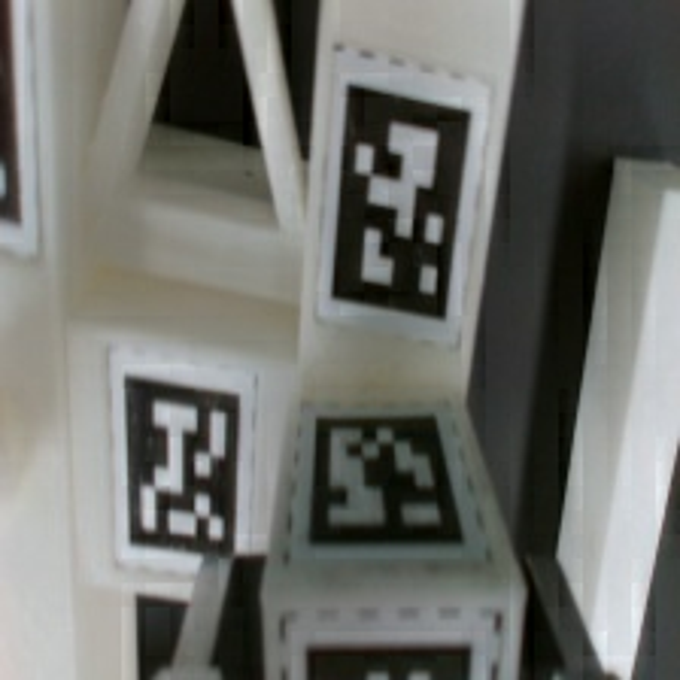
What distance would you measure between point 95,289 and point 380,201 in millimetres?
76

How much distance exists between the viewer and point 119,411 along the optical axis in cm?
12.5

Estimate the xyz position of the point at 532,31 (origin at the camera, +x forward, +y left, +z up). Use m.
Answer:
(0.167, -0.065, 0.059)

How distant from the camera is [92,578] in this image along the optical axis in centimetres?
13.6

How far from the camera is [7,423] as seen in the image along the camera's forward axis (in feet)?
0.411

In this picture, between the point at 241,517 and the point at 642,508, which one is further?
the point at 642,508

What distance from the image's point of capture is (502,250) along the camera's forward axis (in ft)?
0.605

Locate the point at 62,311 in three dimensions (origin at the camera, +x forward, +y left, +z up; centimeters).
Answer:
(12.0, 7.0, 0.3)

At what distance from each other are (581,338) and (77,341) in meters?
0.177

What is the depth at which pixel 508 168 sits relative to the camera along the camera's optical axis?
0.178 metres

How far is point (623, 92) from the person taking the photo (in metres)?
0.173

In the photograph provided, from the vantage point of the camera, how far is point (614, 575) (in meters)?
0.181

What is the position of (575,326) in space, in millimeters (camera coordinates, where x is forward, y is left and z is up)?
(192, -92, 2)

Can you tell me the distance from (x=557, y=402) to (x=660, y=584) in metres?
0.077

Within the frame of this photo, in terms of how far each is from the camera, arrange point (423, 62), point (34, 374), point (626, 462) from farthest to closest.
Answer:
point (626, 462)
point (34, 374)
point (423, 62)

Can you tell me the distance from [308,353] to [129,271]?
5.3cm

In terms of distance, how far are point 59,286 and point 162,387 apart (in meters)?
0.028

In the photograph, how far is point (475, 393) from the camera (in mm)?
197

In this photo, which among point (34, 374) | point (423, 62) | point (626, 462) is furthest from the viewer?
point (626, 462)

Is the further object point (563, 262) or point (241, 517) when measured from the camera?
point (563, 262)

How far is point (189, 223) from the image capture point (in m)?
0.128

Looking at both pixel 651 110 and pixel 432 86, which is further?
pixel 651 110
